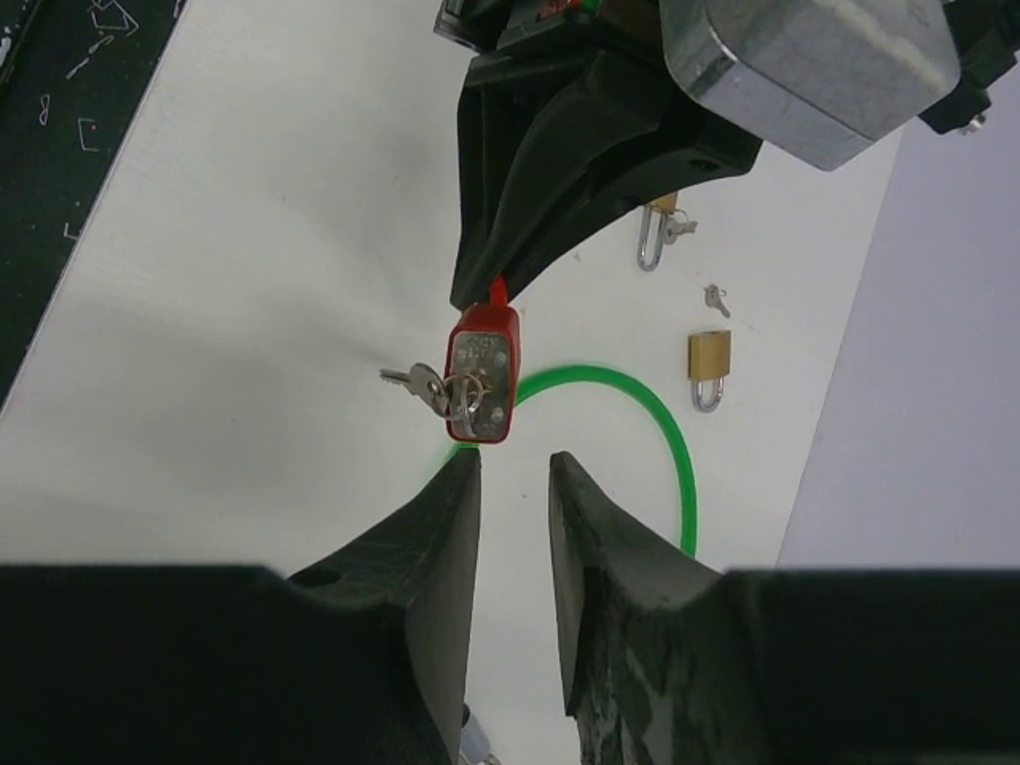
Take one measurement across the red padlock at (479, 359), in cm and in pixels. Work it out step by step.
True size: about 1.9 cm
Opposite edges: (448, 356), (517, 363)
Apparent size = sqrt((517 - 448)^2 + (363 - 356)^2) = 69 px
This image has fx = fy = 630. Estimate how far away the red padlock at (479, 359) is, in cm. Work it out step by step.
Depth = focal length * true size / apparent size = 630 * 1.9 / 69 = 17.3 cm
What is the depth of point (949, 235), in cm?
68.0
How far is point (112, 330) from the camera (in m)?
0.273
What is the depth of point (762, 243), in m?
0.590
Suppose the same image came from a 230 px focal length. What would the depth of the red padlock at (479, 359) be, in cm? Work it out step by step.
Depth = focal length * true size / apparent size = 230 * 1.9 / 69 = 6.3 cm
